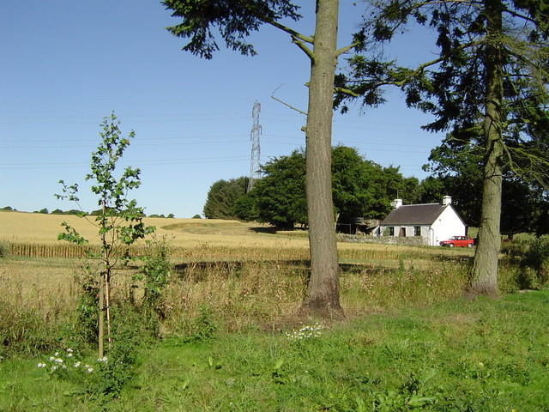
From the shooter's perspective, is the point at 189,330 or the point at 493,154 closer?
the point at 189,330

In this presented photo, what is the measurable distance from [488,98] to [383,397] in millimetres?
11226

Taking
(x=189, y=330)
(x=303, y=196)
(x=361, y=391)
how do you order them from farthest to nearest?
(x=303, y=196) → (x=189, y=330) → (x=361, y=391)

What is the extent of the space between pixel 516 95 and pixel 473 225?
5032 cm

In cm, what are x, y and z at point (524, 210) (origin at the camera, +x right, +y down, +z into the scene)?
(2470, 47, 4659)

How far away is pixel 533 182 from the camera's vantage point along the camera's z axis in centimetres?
1369

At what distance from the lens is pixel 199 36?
10219mm

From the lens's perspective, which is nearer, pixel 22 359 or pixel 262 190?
pixel 22 359

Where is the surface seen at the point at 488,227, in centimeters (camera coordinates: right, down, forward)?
(583, 60, 1284)

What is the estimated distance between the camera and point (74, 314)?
21.6 ft

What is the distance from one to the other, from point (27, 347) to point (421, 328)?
5.93 meters

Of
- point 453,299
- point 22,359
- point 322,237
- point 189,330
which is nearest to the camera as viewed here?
point 22,359

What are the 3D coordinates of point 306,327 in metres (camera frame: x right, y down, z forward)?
(0.49, 1.84, 7.16)

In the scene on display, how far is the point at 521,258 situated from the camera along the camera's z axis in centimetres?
1658

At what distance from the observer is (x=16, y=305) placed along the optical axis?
21.2 ft

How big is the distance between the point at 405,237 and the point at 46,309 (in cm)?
5302

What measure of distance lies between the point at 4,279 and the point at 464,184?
167ft

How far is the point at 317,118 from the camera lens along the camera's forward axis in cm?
906

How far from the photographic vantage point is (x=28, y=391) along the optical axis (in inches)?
193

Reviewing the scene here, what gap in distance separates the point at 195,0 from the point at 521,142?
37.7 ft

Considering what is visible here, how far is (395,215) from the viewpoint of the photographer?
215 ft

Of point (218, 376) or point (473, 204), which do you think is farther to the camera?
point (473, 204)

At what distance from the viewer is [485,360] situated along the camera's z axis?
596cm
